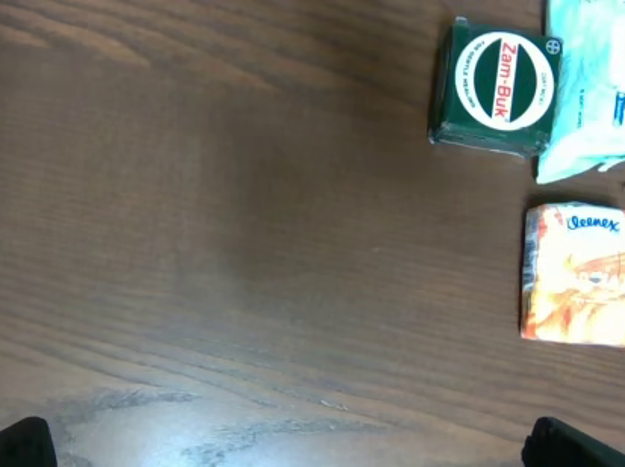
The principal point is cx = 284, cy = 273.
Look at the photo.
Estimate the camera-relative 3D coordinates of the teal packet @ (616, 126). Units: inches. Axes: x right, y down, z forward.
[6.9, -3.1, 10.2]
